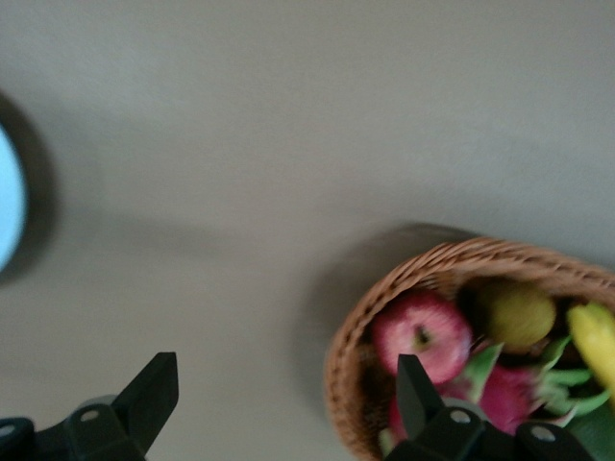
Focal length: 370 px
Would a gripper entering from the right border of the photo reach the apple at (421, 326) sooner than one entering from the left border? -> yes
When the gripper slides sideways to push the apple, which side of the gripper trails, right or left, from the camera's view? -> left
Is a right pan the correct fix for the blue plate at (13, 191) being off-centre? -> no
